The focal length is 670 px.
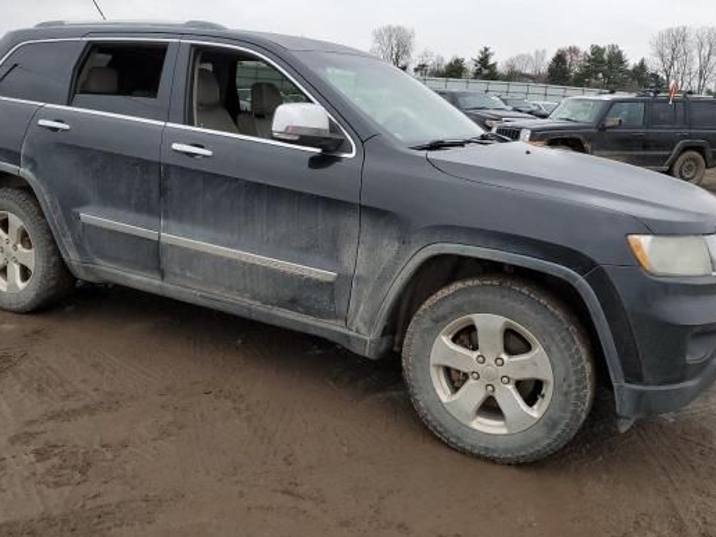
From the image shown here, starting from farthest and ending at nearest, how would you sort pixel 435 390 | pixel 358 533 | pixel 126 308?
pixel 126 308 → pixel 435 390 → pixel 358 533

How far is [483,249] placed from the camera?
9.31 ft

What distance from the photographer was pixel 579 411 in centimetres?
281

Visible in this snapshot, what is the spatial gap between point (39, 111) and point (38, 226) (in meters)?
0.69

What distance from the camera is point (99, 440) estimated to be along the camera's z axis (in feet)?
9.71

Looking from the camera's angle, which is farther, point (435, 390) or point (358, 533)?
point (435, 390)

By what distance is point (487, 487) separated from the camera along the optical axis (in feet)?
9.35

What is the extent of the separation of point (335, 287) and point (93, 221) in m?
1.57

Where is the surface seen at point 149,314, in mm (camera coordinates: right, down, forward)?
(-1404, 308, 4461)

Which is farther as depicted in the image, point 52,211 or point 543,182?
point 52,211

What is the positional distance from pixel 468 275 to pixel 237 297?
117 cm

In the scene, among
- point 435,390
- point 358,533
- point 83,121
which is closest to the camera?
point 358,533

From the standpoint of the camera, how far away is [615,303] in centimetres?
270

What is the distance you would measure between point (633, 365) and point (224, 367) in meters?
2.11

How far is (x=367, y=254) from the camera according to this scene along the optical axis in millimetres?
3080

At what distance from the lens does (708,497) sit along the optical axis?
9.50 feet

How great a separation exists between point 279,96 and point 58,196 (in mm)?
1424

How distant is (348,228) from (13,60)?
2615mm

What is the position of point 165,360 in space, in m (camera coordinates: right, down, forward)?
(-1.10, 0.52, 3.80)

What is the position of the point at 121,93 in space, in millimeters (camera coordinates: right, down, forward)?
(-1368, -1011, 3789)

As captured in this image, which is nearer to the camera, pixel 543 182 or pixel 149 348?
pixel 543 182

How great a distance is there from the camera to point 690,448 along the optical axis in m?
3.28

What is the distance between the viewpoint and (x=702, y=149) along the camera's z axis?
12.6m
